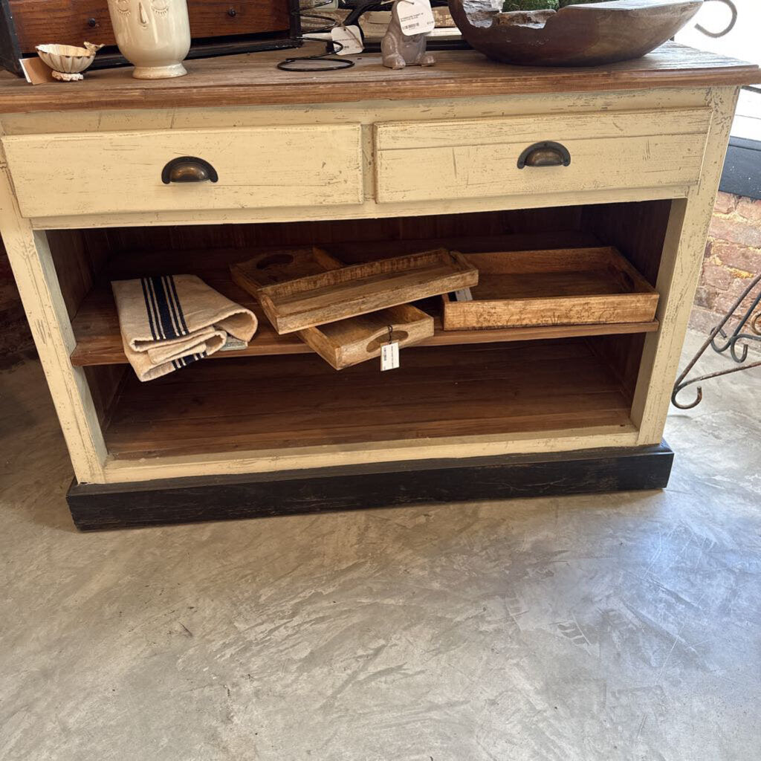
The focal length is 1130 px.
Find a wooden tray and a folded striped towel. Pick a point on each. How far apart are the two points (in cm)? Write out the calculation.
Wooden tray: at (363, 289), depth ≈ 221.3 cm
Folded striped towel: at (175, 322), depth ≈ 212.3 cm
Difference across the image ≈ 36.0 cm
Depth difference = 221.3 − 212.3 = 9.0 cm
Straight-line distance = √(difference across the image² + depth difference²) = √(36.0² + 9.0²) = 37.1 cm
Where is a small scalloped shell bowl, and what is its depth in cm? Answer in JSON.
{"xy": [67, 59], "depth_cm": 192.3}
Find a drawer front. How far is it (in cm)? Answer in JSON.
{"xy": [510, 137], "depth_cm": 198.1}
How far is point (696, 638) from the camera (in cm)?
204.7
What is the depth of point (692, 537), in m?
2.26
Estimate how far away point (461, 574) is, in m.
2.18
